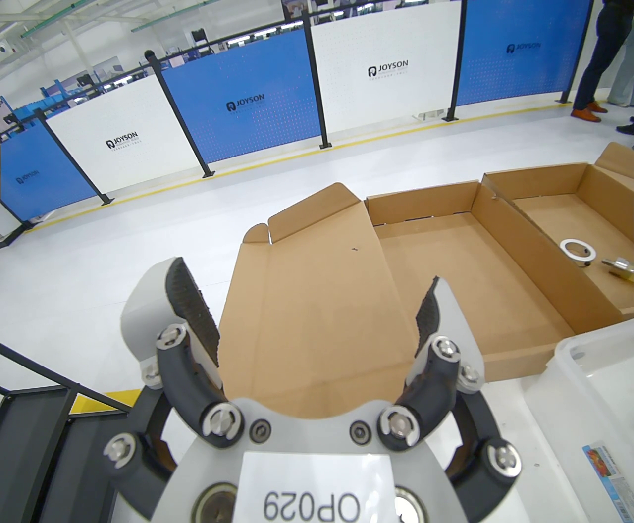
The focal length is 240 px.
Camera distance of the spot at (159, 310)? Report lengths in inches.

about 3.5 in

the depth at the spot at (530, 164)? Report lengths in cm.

about 163.8 cm

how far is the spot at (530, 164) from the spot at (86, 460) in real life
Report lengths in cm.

about 308.2 cm

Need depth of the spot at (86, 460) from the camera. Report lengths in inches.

about 33.4 in

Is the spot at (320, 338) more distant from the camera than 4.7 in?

yep

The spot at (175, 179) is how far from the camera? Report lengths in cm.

about 306.4 cm

